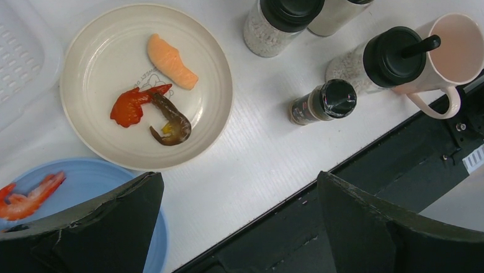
Rotating the image by a half turn, which half holds the smooth blue plate located at (105, 180), right or left?
=> right
In pixel coordinates with the origin at the top-left and y increasing downward, which has the smaller y value: the orange shrimp located at (24, 197) or the pale orange salmon slice located at (170, 62)?
=> the pale orange salmon slice
Suppose the image is a map with north at the top. Is the orange shrimp located at (24, 197) north of the pale orange salmon slice located at (170, 62)?
=> no
Drag the orange shrimp located at (24, 197) horizontally toward the nearest side edge of the frame. Which of its sides is at the back, right or left?
=> right
Which way, left or right, should the view swing so the shot moves off the curled brown shrimp located at (169, 120) and onto the orange shrimp located at (24, 197)?
=> left
